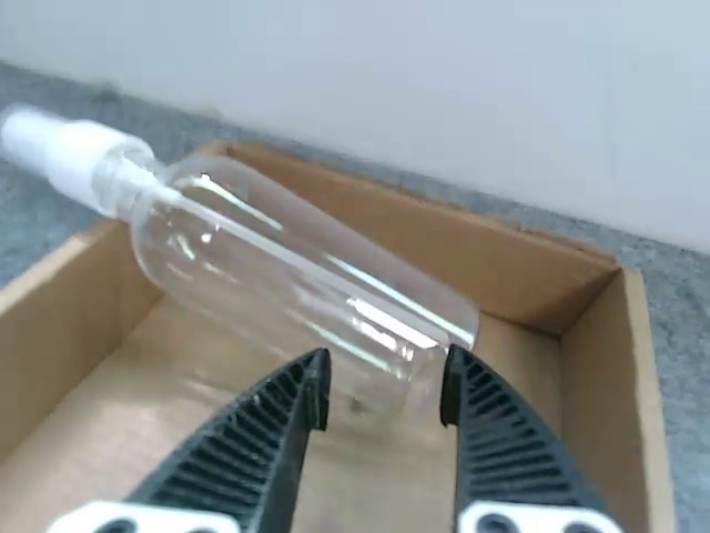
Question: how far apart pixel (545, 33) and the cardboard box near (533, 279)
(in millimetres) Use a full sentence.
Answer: The Euclidean distance from pixel (545, 33) to the cardboard box near (533, 279) measures 109 mm.

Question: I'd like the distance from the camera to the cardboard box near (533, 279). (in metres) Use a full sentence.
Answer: The cardboard box near (533, 279) sits 0.18 m from the camera.

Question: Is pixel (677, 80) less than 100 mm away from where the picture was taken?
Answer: No.

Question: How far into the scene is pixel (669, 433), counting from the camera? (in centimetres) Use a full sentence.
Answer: Pixel (669, 433) lies at roughly 17 cm from the camera.

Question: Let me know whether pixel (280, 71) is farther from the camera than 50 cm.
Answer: No.

